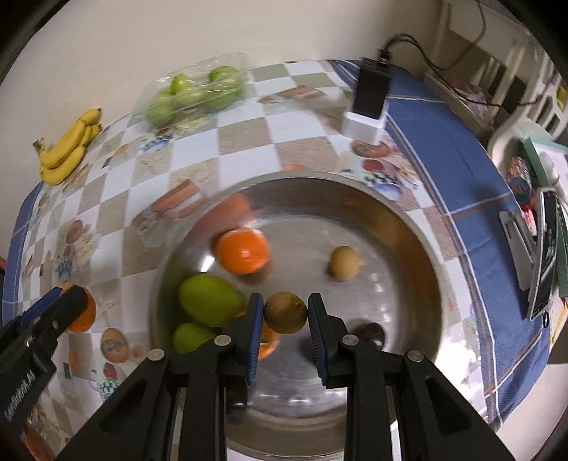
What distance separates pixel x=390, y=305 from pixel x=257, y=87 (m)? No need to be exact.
approx 0.36 metres

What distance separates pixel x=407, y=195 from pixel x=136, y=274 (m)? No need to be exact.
approx 0.30 metres

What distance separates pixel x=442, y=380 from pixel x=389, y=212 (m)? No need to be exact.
approx 0.14 metres

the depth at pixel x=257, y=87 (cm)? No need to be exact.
Its depth is about 29 centimetres.

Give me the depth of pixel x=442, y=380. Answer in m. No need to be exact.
0.05 metres from the camera.

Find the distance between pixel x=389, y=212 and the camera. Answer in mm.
About 162 millimetres.

